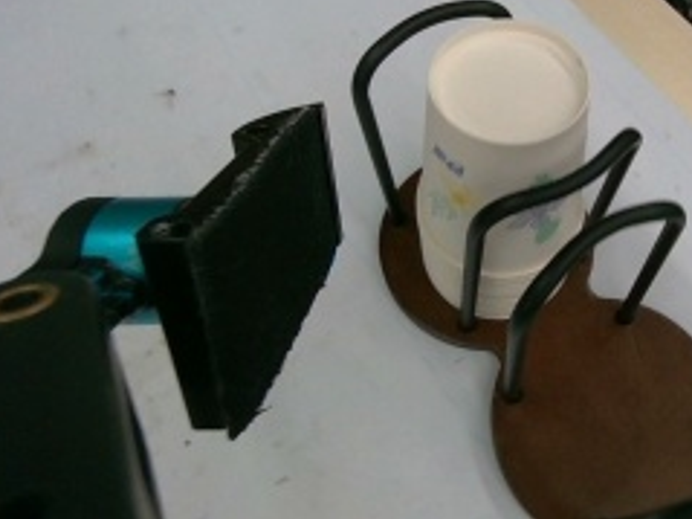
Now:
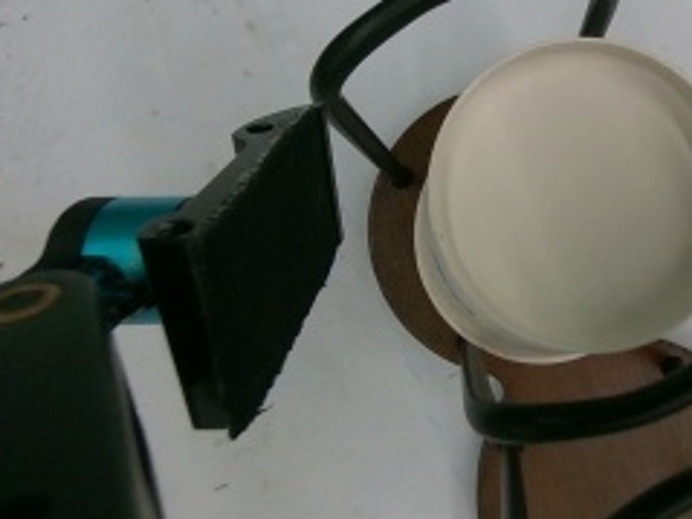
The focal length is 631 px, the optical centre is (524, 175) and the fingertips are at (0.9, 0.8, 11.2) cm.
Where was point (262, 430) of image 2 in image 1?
[310, 428]
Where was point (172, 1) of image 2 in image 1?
[219, 141]
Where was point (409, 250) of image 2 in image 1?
[414, 267]
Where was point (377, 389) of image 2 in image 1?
[402, 381]
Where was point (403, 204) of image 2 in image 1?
[404, 236]
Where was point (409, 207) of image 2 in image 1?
[409, 237]
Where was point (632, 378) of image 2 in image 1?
[602, 325]
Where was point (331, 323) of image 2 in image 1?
[358, 335]
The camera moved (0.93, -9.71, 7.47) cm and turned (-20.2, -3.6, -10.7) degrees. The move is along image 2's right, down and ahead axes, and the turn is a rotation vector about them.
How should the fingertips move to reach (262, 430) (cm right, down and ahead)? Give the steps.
Match in image 1: (310, 428)
Lens distortion: small
Without the rotation = (310, 428) rotated by (20.2, 3.6, 10.7) degrees = (345, 156)
Parallax in y = 156 - 430 = -274 px
Pixels from centre = 156 - 175 = -19 px
Depth = (focal length × move down - pixels from centre × move ahead) / parallax = (631 × (-9.71) - (-19) × 7.47) / (-274) = (-6127.01 - (-141.93)) / (-274) = -5985.08 / (-274) = 21.8 cm
Right of the camera = (x - centre x) × depth / focal length = (262 - 524) × 21.8 / 631 = -9.1 cm
Down from the camera = (y - centre y) × depth / focal length = (430 - 175) × 21.8 / 631 = 8.8 cm
From the fingertips = (right, down, depth) - fingertips = (-9.1, 8.8, 21.8) - (0.9, 0.8, 11.2) = (-10.0, 8.0, 10.6) cm
Would closing now pinch that exact spot? no
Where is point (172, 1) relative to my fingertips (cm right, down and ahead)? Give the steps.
Match in image 1: (219, 141)
Lens distortion: small
Without the rotation = (219, 141) rotated by (20.2, 3.6, 10.7) degrees = (273, -150)
Parallax in y = -150 - 1 = -151 px
Pixels from centre = -150 - 175 = -325 px
Depth = (focal length × move down - pixels from centre × move ahead) / parallax = (631 × (-9.71) - (-325) × 7.47) / (-151) = (-6127.01 - (-2427.75)) / (-151) = -3699.26 / (-151) = 24.5 cm
Right of the camera = (x - centre x) × depth / focal length = (172 - 524) × 24.5 / 631 = -13.7 cm
Down from the camera = (y - centre y) × depth / focal length = (1 - 175) × 24.5 / 631 = -6.8 cm
From the fingertips = (right, down, depth) - fingertips = (-13.7, -6.8, 24.5) - (0.9, 0.8, 11.2) = (-14.6, -7.6, 13.3) cm
Would closing now pinch that exact spot? no
